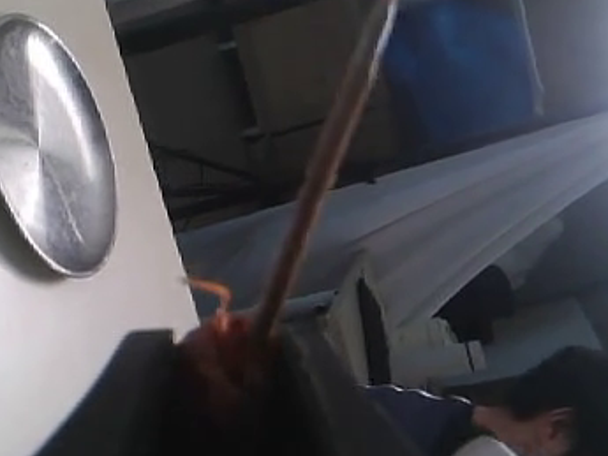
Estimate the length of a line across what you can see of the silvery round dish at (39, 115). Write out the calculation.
True size ≈ 20.2 cm
Opposite edges: (5, 18), (90, 274)
Apparent size = sqrt((90 - 5)^2 + (274 - 18)^2) = 270 px
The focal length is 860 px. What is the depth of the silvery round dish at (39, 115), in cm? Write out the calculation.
Depth = focal length * true size / apparent size = 860 * 20.2 / 270 = 64.3 cm
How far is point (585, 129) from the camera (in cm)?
222.8
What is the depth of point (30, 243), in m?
0.59
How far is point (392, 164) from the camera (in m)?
2.39
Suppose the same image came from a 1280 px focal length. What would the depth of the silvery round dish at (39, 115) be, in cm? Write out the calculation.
Depth = focal length * true size / apparent size = 1280 * 20.2 / 270 = 95.8 cm
